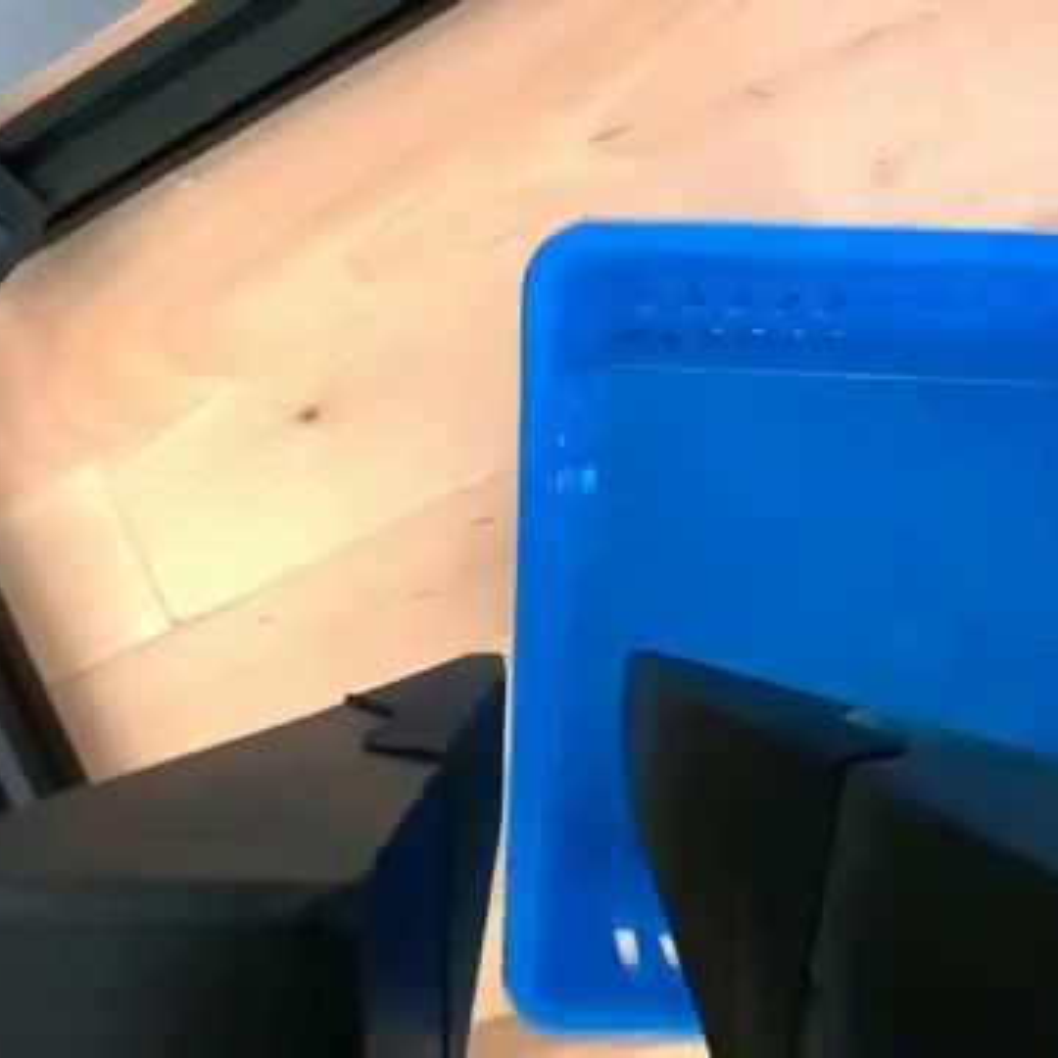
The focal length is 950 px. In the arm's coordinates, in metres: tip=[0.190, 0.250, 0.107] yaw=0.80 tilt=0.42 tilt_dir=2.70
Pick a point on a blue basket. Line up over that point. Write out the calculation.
Blue basket: pixel (971, 480)
Spot straight below the gripper: (594, 642)
Gap right in the image ≈ 0.080 m
Gap up in the image ≈ 0.035 m
Image right, in the arm's axes = (cos(yaw), sin(yaw)) = (cos(0.80), sin(0.80)) = (0.697, 0.717)
Image up, in the arm's axes = (-sin(yaw), cos(yaw)) = (-0.717, 0.697)
Move = gap right × image right + gap up × image up = 0.080 × (0.697, 0.717) + 0.035 × (-0.717, 0.697) = (0.031, 0.082) m
Target = tip + move = (0.190, 0.250) + (0.031, 0.082) = (0.221, 0.332) m
Distance to move = √(0.031² + 0.082²) = 0.088 m
Lined up before the move (within 0.02 m)? 0.088 ≥ 0.02, so no
